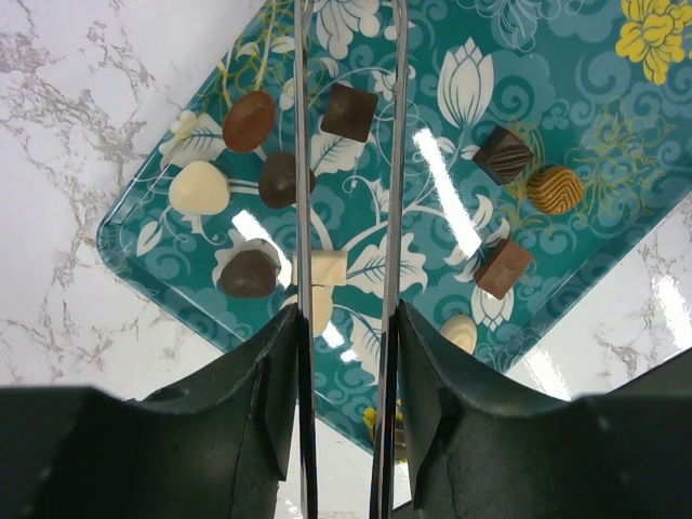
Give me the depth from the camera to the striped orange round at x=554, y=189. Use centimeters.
Roughly 25.6 cm from the viewpoint.
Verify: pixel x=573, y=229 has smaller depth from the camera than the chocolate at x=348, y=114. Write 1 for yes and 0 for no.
0
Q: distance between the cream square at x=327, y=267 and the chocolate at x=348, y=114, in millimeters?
I get 91 mm.
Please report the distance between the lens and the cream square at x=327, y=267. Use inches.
Estimated at 10.3 in.
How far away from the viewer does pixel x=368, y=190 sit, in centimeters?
26.6 cm.
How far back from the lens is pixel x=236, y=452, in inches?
It's about 2.5 in away.
